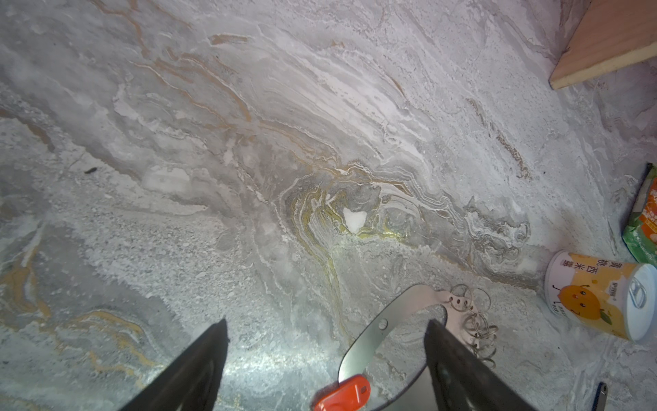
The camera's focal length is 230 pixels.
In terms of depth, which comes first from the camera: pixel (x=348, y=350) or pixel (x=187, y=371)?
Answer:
Pixel (x=187, y=371)
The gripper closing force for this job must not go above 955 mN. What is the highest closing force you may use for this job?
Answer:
955 mN
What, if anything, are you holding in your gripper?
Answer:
Nothing is gripped
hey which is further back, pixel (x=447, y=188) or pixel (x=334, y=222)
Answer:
Pixel (x=447, y=188)
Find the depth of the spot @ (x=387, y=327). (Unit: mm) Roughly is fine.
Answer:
Roughly 196 mm
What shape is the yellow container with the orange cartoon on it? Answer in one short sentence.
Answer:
It is a cylinder.
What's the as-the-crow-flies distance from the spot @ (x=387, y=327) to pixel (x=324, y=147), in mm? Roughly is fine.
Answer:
Roughly 149 mm
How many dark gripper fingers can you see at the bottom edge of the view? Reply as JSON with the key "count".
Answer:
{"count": 2}
